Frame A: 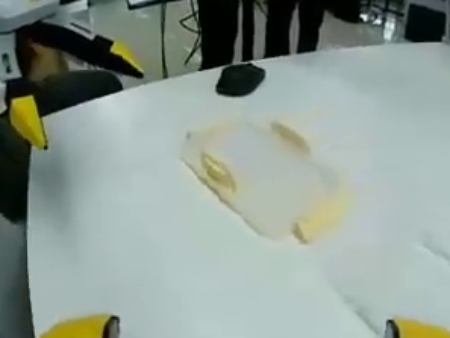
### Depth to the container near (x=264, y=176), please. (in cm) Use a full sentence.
Looking through the camera, the container near (x=264, y=176) is about 33.2 cm away.

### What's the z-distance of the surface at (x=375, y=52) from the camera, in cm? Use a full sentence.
From the lens, the surface at (x=375, y=52) is about 68.1 cm away.

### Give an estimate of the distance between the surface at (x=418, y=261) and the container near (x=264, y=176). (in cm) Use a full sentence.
distance from the surface at (x=418, y=261) to the container near (x=264, y=176) is roughly 17.7 cm

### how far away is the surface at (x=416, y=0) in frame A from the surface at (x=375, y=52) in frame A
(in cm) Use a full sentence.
In the real scene, the surface at (x=375, y=52) in frame A and the surface at (x=416, y=0) in frame A are separated by 304.0 cm, point to point.

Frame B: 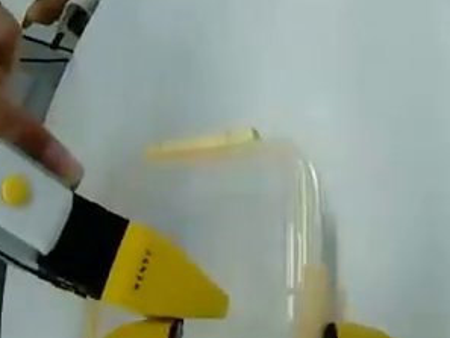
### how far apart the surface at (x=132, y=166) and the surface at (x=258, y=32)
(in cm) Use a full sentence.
The straight-line distance between the surface at (x=132, y=166) and the surface at (x=258, y=32) is 16.1 cm.

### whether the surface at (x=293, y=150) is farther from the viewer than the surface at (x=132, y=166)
no

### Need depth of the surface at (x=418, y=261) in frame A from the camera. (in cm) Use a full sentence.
Relative to the camera, the surface at (x=418, y=261) in frame A sits at a depth of 23.3 cm.

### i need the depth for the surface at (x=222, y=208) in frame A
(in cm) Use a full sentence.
From where the picture was taken, the surface at (x=222, y=208) in frame A is about 30.0 cm away.

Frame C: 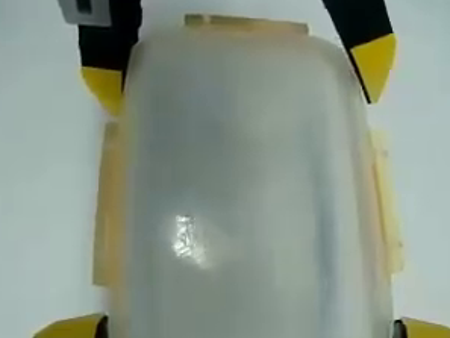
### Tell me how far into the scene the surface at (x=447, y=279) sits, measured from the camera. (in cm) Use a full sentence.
The camera sees the surface at (x=447, y=279) at a depth of 17.7 cm.

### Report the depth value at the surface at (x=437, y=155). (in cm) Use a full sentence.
From the lens, the surface at (x=437, y=155) is about 21.2 cm away.

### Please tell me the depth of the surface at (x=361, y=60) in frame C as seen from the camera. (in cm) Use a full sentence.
Relative to the camera, the surface at (x=361, y=60) in frame C sits at a depth of 11.5 cm.

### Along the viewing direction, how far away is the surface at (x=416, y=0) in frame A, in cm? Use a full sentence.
From where the picture was taken, the surface at (x=416, y=0) in frame A is about 266.6 cm away.

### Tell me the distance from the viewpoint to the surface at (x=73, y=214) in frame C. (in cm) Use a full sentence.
The range from the camera to the surface at (x=73, y=214) in frame C is 17.3 cm.

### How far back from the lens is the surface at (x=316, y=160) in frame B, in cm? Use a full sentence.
The camera is separated from the surface at (x=316, y=160) in frame B by 20.2 cm.

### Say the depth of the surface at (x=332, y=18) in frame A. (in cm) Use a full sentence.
Looking through the camera, the surface at (x=332, y=18) in frame A is about 369.1 cm away.

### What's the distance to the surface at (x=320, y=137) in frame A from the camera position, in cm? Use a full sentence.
From where the picture was taken, the surface at (x=320, y=137) in frame A is about 38.7 cm away.

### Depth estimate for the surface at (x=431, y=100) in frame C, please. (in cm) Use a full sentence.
The surface at (x=431, y=100) in frame C sits 23.1 cm from the camera.

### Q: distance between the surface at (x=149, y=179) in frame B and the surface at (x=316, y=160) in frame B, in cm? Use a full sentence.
distance from the surface at (x=149, y=179) in frame B to the surface at (x=316, y=160) in frame B is roughly 13.1 cm

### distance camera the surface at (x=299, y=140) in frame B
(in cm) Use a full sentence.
The surface at (x=299, y=140) in frame B is at a depth of 21.2 cm.

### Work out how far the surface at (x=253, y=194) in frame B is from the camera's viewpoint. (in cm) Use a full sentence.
The z-distance from the camera to the surface at (x=253, y=194) in frame B is 21.0 cm.

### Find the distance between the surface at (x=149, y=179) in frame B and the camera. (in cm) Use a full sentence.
The photo places the surface at (x=149, y=179) in frame B at a depth of 25.2 cm.

